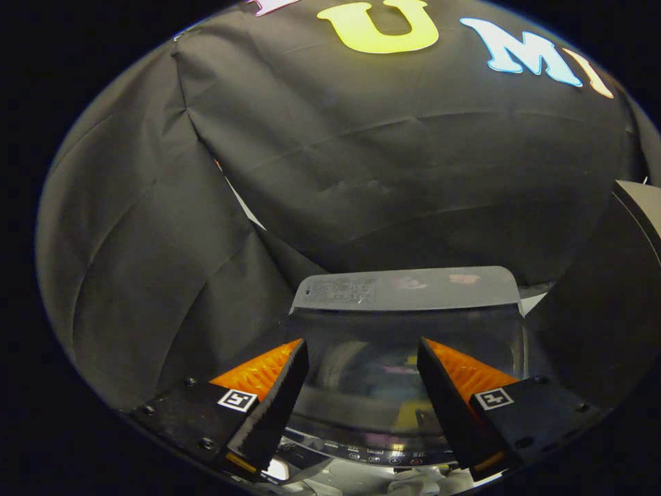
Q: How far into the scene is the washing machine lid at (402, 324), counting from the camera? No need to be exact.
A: About 0.29 metres
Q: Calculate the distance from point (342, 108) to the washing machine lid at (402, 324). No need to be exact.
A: About 0.61 metres
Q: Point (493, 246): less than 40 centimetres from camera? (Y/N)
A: N
